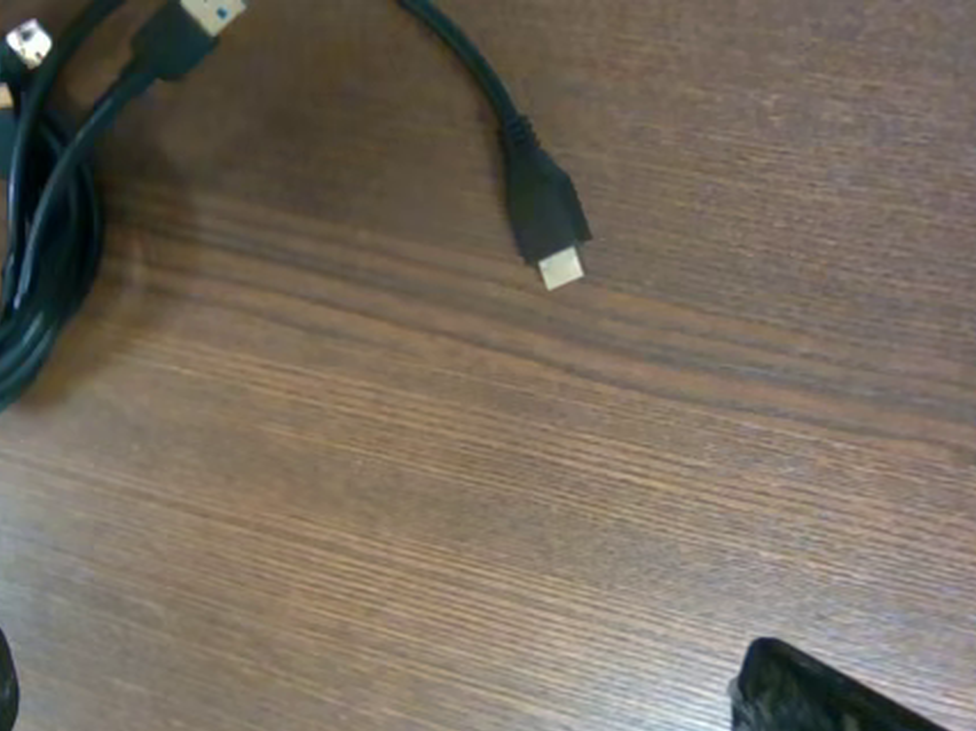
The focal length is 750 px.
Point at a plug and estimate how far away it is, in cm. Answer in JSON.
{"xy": [548, 214], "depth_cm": 22.0}
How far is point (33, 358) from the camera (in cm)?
24.4
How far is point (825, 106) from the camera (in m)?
0.222
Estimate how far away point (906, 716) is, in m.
0.072
